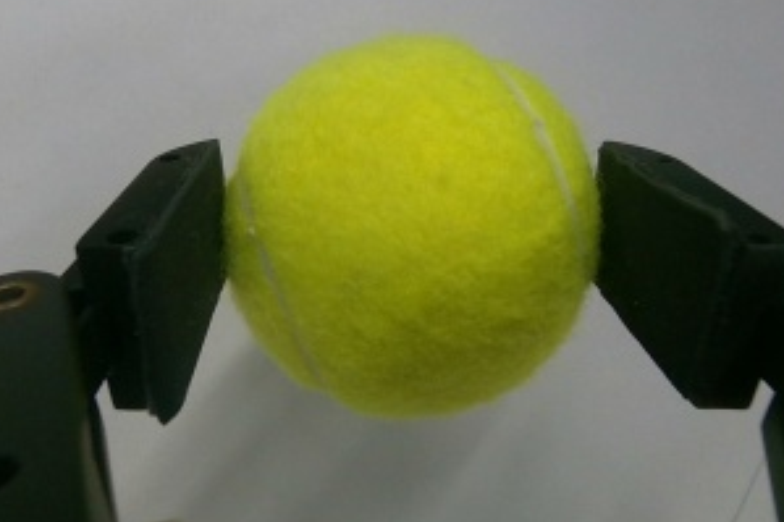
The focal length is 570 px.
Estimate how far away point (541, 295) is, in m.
0.076
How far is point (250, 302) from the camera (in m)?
0.084
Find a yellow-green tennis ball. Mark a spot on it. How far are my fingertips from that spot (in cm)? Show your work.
Where the fingertips would meet: at (396, 205), depth ≈ 10.8 cm
Yellow-green tennis ball: at (412, 211), depth ≈ 6.8 cm
Forward = object depth - fingertip depth = 6.8 - 10.8 = -4.0 cm
Right of the fingertips ≈ 0.0 cm
Down from the fingertips ≈ 0.2 cm
Total distance = √(forward² + right² + down²) = √((-4.0)² + 0.0² + 0.2²) = 4.0 cm
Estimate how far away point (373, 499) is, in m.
0.152
